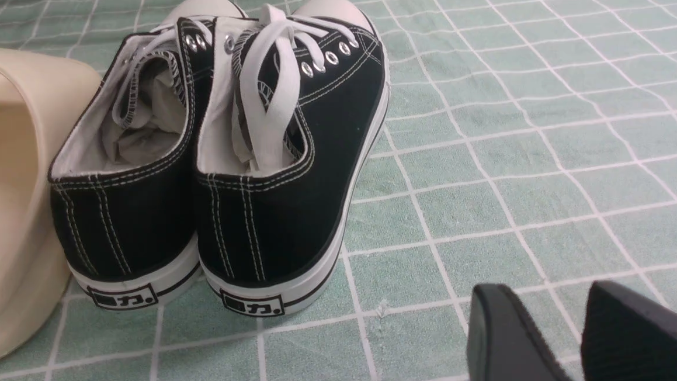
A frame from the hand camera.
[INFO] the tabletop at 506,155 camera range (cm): 34
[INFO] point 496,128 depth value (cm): 36
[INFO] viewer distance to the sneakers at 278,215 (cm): 21
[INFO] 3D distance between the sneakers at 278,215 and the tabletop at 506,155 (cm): 18
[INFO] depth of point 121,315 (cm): 26
